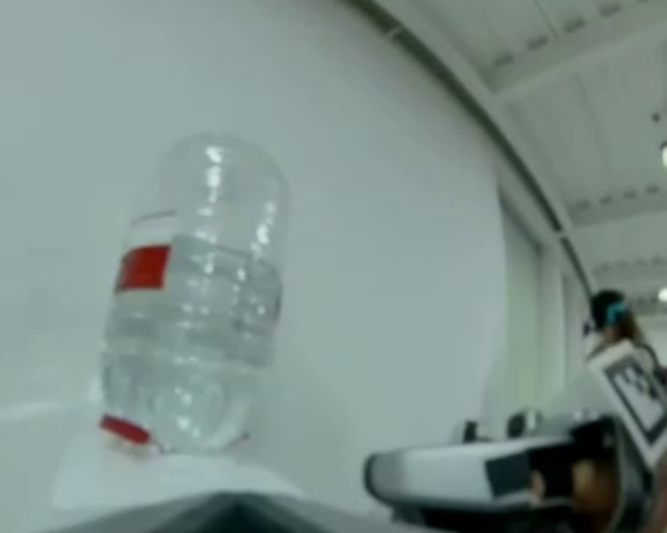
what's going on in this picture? a big clear plastic container with red details, partly filled with clear liquid, sits against a white wall, with some equipment and a blurry person off to the right.
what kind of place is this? indoors, by a white wall
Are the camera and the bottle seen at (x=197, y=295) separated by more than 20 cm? yes
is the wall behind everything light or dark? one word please light
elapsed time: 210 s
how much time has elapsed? 210 seconds
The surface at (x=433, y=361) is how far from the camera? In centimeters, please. 118.0 cm
